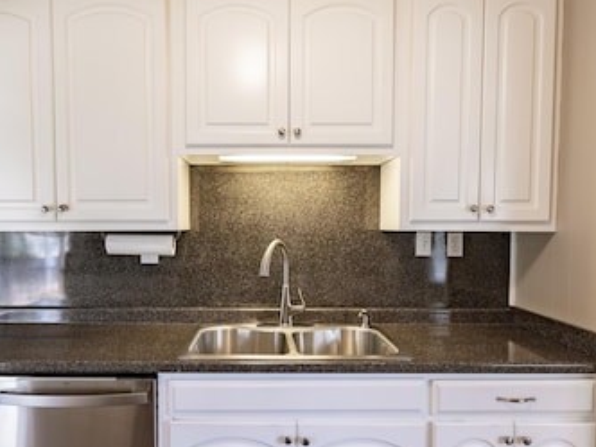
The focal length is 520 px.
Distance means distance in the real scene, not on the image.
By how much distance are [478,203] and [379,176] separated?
50 cm

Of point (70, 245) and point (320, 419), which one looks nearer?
point (320, 419)

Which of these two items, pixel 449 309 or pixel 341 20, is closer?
pixel 341 20

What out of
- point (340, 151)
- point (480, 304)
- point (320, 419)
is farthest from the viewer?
point (480, 304)

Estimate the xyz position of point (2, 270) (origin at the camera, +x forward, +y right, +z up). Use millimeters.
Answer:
(2373, -1410, -223)

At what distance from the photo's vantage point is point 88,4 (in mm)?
2045

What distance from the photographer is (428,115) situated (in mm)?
2136

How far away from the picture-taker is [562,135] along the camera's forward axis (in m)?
2.17

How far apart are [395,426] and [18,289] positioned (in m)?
1.80

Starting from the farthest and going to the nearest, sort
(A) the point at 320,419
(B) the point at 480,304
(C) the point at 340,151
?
(B) the point at 480,304, (C) the point at 340,151, (A) the point at 320,419

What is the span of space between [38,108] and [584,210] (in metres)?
2.14

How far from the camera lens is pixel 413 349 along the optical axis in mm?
1998

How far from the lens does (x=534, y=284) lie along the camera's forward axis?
2.39m

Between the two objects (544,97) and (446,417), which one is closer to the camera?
(446,417)

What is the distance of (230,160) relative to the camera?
2253 mm

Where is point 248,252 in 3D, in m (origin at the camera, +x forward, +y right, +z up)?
(2.47, -0.24, -0.14)

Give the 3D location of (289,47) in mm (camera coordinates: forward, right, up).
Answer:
(2089, -39, 694)

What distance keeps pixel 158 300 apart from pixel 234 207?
571 millimetres

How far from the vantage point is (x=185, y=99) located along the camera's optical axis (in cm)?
207

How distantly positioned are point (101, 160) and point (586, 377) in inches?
77.2

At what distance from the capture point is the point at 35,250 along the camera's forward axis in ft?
7.81

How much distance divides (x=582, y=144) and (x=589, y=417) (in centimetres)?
98

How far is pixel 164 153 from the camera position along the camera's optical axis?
6.81ft
